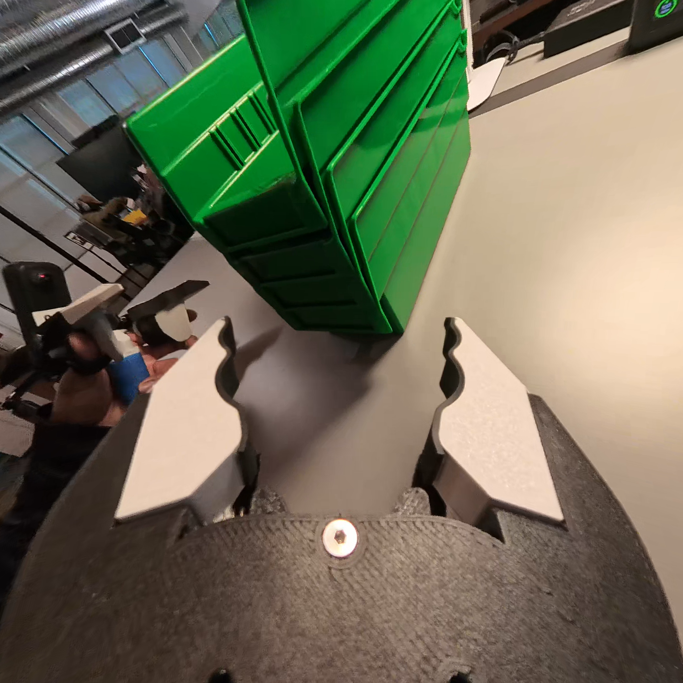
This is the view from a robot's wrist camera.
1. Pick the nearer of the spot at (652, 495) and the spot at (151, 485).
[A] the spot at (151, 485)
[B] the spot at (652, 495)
A
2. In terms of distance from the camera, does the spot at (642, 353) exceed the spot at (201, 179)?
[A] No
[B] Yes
A
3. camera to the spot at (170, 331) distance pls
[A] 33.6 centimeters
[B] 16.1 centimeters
A
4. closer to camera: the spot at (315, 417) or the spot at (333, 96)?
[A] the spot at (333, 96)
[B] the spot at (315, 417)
A
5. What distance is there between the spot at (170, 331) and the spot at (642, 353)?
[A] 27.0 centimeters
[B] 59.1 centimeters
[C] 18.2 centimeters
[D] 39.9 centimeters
D
